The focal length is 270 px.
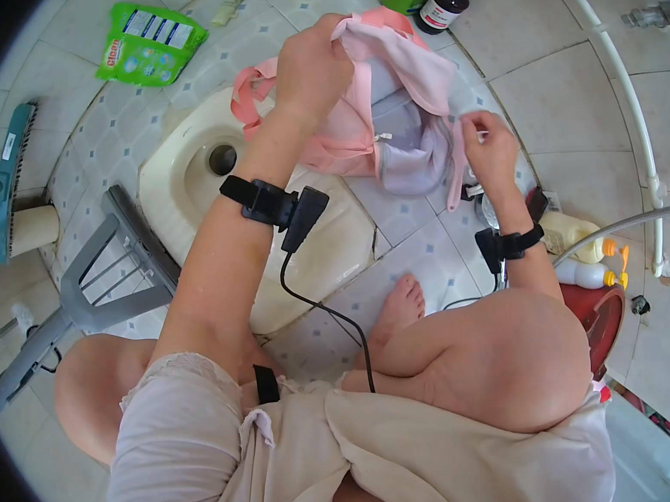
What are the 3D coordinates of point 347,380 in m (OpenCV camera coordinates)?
(0.017, 0.206, 0.385)

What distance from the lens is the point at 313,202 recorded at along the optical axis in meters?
0.266

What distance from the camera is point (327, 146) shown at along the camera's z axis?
37.0 centimetres

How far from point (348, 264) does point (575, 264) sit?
1.791ft

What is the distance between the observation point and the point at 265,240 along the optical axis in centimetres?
24.6

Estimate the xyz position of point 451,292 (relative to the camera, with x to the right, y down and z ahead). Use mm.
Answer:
(269, 96, 565)

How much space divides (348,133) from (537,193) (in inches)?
20.20

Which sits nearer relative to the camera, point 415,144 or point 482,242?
point 482,242

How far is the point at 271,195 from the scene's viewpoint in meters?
0.238

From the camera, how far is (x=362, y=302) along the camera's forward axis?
542mm

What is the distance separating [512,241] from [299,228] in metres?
0.284

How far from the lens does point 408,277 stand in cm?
53.0

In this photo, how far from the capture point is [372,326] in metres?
0.543

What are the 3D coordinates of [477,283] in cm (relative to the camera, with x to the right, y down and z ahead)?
(33.7, 7.7, 56.1)

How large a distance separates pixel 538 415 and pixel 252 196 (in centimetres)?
29.2

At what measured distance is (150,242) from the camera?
0.453 meters

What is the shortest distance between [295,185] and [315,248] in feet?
0.424

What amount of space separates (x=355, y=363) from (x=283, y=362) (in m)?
0.168

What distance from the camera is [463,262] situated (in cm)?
54.5
